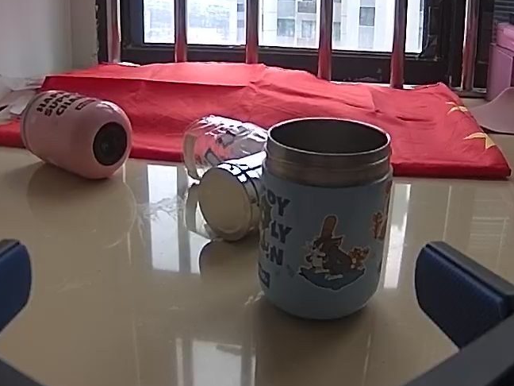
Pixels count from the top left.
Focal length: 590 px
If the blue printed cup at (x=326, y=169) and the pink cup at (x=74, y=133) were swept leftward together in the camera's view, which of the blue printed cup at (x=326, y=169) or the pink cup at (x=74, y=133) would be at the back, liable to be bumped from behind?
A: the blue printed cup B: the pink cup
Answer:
A
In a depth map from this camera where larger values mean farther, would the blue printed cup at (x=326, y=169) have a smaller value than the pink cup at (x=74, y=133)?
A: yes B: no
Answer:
A
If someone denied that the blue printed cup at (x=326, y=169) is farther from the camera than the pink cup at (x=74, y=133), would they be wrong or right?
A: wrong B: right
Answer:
B
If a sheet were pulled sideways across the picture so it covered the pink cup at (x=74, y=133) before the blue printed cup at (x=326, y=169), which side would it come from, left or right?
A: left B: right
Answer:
A
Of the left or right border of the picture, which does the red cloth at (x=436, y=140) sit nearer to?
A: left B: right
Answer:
B
